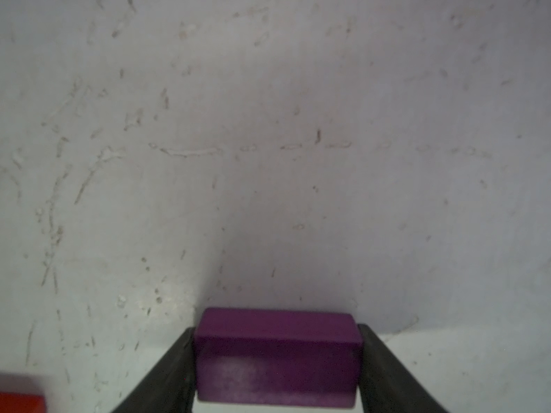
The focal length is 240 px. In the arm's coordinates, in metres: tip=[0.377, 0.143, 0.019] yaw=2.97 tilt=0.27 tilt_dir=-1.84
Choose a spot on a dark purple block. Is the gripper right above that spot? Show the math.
Dark purple block: pixel (277, 356)
Going straight down, the gripper lands at: (276, 339)
Gap right in the picture ≈ 0.000 m
Gap up in the picture ≈ 0.003 m
Picture right, in the arm's axes = (cos(yaw), sin(yaw)) = (cos(2.97), sin(2.97)) = (-0.985, 0.171)
Picture up, in the arm's axes = (-sin(yaw), cos(yaw)) = (-0.171, -0.985)
Move = gap right × picture right + gap up × picture up = 0.000 × (-0.985, 0.171) + 0.003 × (-0.171, -0.985) = (-0.001, -0.003) m
Goal = tip + move = (0.377, 0.143) + (-0.001, -0.003) = (0.376, 0.140) m
Length of the move = √((-0.001)² + (-0.003)²) = 0.003 m
Lined up (within 0.02 m)? 0.003 < 0.02, so yes
